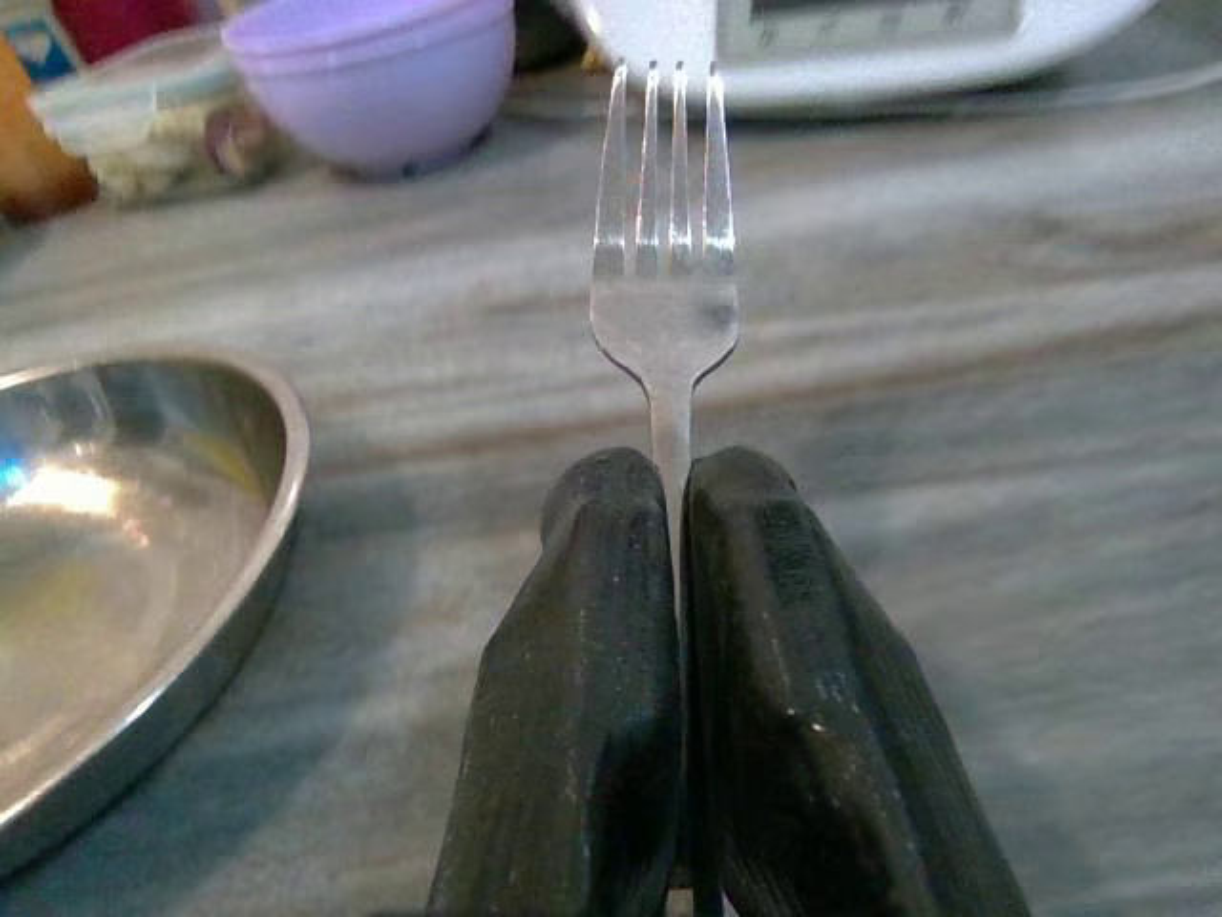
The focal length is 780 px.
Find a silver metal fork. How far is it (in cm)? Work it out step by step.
Position in the image: (663, 304)
Edges: (599, 342), (736, 338)
Span in pixels = √((736 − 599)² + (342 − 338)²) = 137 px
Real span ≈ 2.3 cm
Distance = focal length × real span / span in pixels = 780 × 2.3 / 137 = 13.1 cm
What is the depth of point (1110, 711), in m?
0.120
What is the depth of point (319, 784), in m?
0.132
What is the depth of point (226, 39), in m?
0.361
